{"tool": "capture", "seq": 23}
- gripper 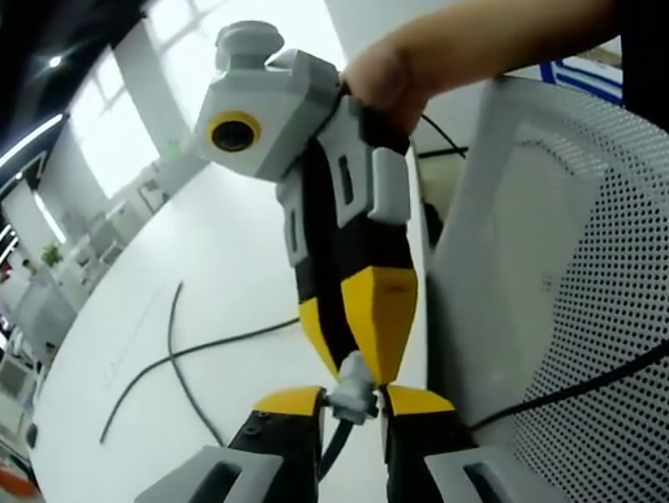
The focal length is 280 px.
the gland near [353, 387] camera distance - 11 cm
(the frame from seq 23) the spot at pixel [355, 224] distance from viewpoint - 11 cm
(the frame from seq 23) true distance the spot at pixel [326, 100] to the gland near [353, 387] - 13 cm
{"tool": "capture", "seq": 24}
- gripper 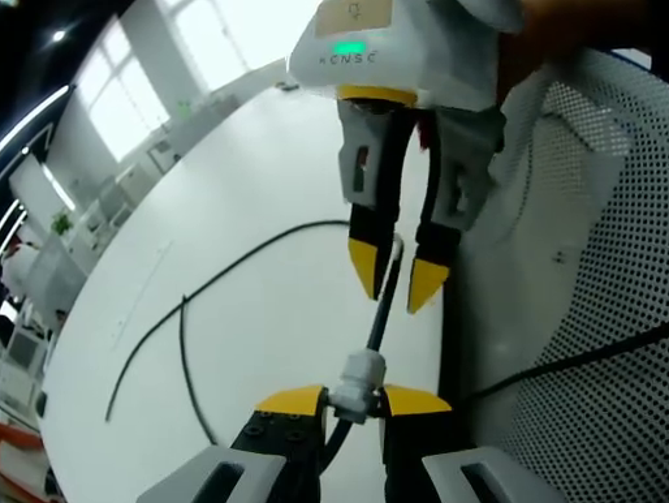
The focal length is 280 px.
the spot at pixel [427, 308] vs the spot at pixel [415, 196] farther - The spot at pixel [415, 196]
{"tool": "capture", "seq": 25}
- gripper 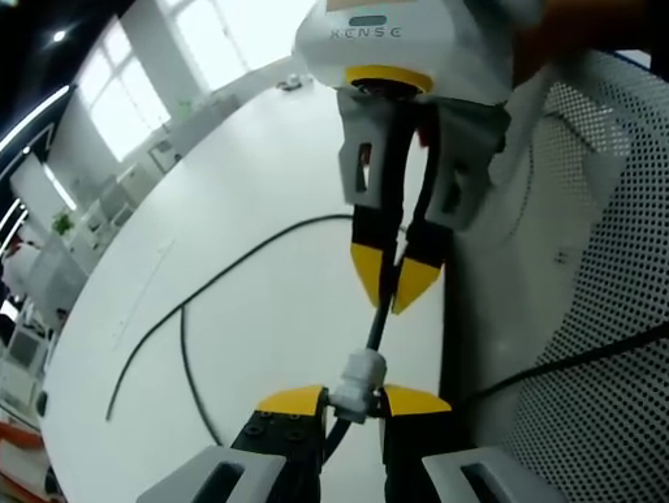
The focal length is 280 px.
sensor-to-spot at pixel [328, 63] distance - 6 cm
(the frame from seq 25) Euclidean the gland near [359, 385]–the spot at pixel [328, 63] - 11 cm
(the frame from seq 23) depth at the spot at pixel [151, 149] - 248 cm
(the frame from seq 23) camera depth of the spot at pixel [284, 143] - 14 cm
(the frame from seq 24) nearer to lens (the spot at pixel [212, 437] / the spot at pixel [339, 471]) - The spot at pixel [339, 471]
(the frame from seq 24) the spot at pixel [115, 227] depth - 187 cm
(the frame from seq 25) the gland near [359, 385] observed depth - 10 cm
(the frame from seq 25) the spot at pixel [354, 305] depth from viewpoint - 28 cm
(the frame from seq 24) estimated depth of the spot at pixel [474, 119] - 10 cm
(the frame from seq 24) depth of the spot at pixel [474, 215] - 12 cm
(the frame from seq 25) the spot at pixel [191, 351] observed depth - 32 cm
